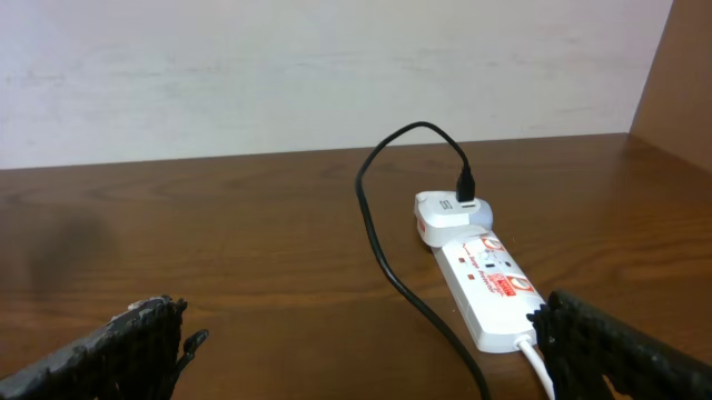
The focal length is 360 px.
How far does point (x=204, y=176) lie from the point of view of this shot?
[A] 55 centimetres
[B] 28 centimetres
-> A
Figure out whether point (x=439, y=172) or point (x=445, y=310) is nearer the camera.
[A] point (x=439, y=172)
[B] point (x=445, y=310)
-> B
does point (x=454, y=272) sit further than 45 centimetres away from the lens
[A] Yes
[B] No
-> B
Find the distance between point (x=29, y=226) and the camera.
[A] 70 centimetres
[B] 109 centimetres
[C] 45 centimetres
-> C
What's the camera's distance to point (x=622, y=261)?
[A] 36 centimetres
[B] 18 centimetres
-> A
